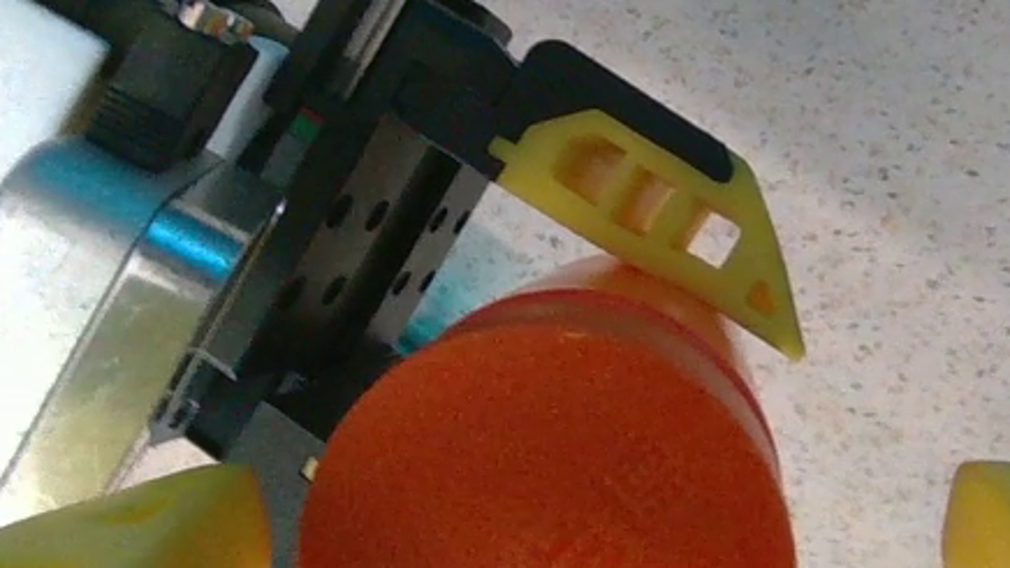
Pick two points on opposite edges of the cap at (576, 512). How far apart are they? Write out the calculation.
Real span ≈ 4.8 cm
Edges: (304, 512), (786, 512)
Span in the image = 786 - 304 = 482 px
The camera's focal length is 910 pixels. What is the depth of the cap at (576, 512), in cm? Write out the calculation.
Distance from the camera = focal length · real span / span in the image = 910 · 4.8 / 482 = 9.1 cm
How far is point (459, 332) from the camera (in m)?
0.095
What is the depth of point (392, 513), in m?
0.089
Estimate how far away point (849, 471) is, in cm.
30.7
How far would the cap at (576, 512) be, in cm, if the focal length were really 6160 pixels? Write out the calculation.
Distance from the camera = focal length · real span / span in the image = 6160 · 4.8 / 482 = 61.3 cm
